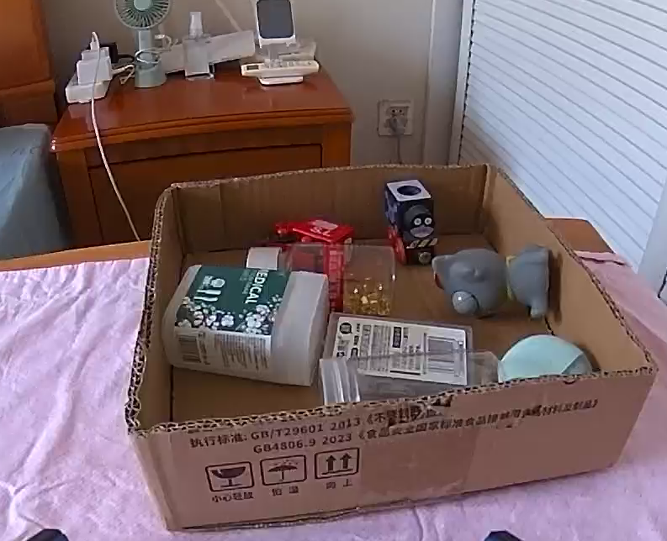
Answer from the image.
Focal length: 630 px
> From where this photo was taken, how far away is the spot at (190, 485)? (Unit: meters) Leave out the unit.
0.257
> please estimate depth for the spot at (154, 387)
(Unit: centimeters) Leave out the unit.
29.1
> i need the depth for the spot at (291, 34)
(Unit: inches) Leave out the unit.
41.4
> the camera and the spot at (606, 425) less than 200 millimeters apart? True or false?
false
